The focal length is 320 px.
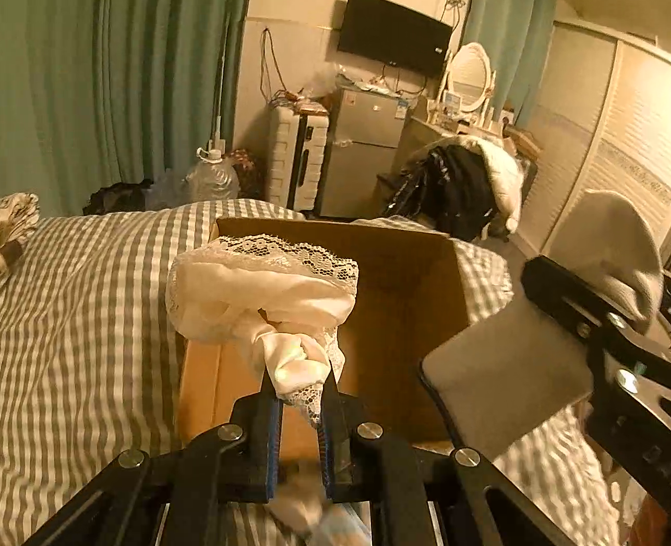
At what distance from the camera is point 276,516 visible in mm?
213

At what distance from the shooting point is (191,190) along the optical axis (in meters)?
1.343

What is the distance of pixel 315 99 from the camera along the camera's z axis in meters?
1.685

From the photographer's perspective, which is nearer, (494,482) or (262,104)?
(494,482)

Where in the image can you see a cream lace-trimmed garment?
(263, 291)

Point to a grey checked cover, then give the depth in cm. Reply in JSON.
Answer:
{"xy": [62, 348], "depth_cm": 23.6}

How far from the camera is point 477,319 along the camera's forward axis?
34.8cm

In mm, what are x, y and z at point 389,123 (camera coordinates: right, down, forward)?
(323, -839, 1663)

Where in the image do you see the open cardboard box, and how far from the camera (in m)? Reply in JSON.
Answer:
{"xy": [412, 297], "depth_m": 0.348}

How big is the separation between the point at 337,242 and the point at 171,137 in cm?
193.0

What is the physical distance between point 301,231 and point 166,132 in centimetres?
194.5

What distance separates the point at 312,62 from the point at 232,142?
0.720 meters

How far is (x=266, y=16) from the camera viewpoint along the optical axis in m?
1.398

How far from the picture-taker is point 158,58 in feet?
4.464

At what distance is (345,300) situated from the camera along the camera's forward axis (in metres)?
0.121

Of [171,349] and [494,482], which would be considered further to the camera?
[171,349]

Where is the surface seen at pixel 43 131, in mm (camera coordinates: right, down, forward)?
(-1244, -657, 863)

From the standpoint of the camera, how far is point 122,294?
265 mm

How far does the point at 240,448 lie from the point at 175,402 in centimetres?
21.2

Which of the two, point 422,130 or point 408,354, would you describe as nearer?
point 408,354
